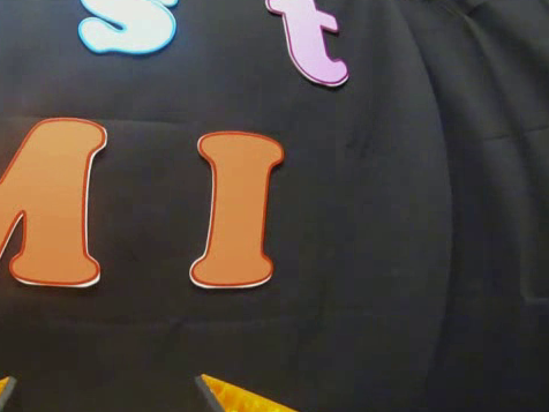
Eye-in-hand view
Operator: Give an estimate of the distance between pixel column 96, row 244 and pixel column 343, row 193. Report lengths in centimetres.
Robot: The distance of pixel column 96, row 244 from pixel column 343, row 193 is about 50.5 cm.
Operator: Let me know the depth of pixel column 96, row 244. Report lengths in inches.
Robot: Looking through the camera, pixel column 96, row 244 is about 20.8 in away.
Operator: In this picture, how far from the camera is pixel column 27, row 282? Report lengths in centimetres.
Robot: The camera is separated from pixel column 27, row 282 by 46.9 cm.
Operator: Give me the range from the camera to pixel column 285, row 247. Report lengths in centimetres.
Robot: Pixel column 285, row 247 sits 70.1 cm from the camera.
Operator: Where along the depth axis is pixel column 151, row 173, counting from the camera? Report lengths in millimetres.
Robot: The range from the camera to pixel column 151, row 173 is 579 mm.
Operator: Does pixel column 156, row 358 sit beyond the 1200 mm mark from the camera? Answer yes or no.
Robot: No
